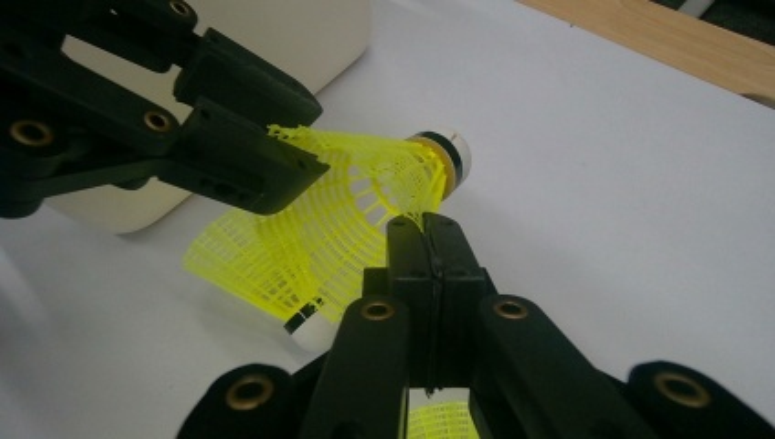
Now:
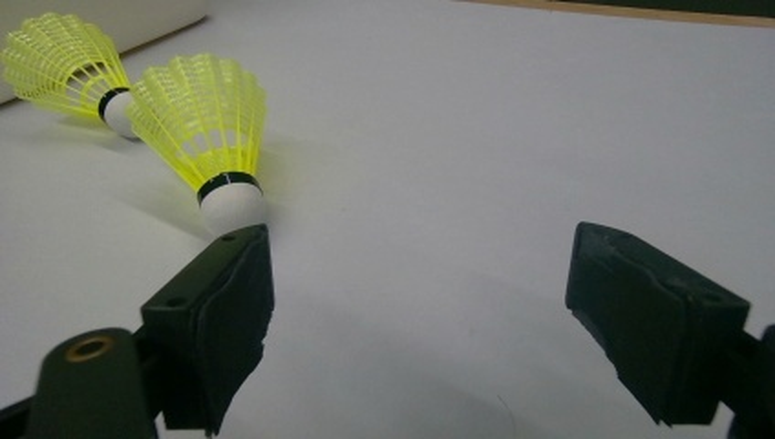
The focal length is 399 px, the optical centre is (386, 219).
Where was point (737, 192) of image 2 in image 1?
out of view
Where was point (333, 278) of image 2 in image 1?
out of view
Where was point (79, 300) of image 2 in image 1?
out of view
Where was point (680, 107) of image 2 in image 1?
out of view
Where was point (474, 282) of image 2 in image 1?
out of view
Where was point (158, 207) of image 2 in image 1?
out of view
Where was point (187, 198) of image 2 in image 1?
out of view
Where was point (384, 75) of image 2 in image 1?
[608, 275]
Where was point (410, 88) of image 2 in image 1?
[643, 318]
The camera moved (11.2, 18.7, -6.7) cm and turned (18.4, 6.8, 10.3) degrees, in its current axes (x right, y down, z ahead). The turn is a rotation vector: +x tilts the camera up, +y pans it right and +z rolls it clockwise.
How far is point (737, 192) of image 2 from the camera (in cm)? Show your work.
In image 1: out of view, so can't triangulate
Depth ≈ 18.3 cm
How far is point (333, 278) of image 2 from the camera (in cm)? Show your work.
In image 1: out of view, so can't triangulate
Depth ≈ 16.0 cm
